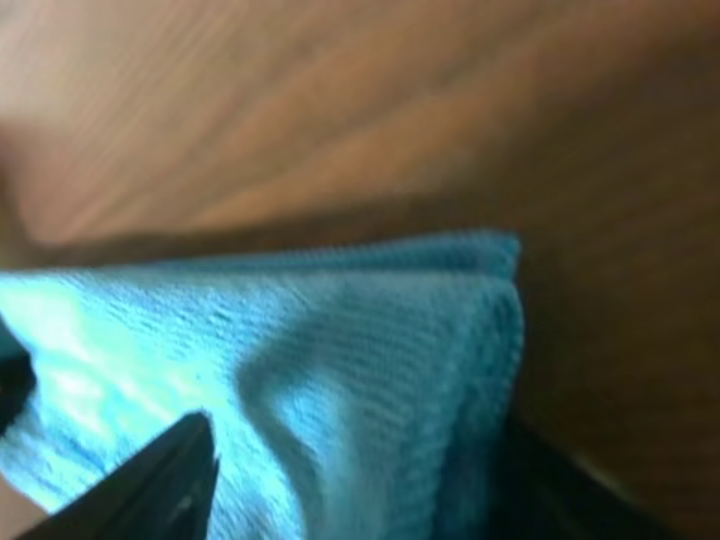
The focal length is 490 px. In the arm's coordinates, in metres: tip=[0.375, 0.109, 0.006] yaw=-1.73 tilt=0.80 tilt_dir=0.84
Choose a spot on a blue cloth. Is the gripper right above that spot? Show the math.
Blue cloth: at (339, 351)
Going straight down, the gripper lands at: (339, 446)
Offset right in the picture ≈ -0.002 m
Offset up in the picture ≈ 0.018 m
Picture right, in the arm's axes = (cos(yaw), sin(yaw)) = (cos(-1.73), sin(-1.73)) = (-0.159, -0.987)
Picture up, in the arm's axes = (-sin(yaw), cos(yaw)) = (0.987, -0.159)
Move = offset right * picture right + offset up * picture up = -0.002 * (-0.159, -0.987) + 0.018 * (0.987, -0.159) = (0.018, -0.001) m
Goal = tip + move = (0.375, 0.109) + (0.018, -0.001) = (0.393, 0.108) m
Length of the move = sqrt(0.018^2 + (-0.001)^2) = 0.018 m
Lined up (within 0.02 m)? 0.018 < 0.02, so yes
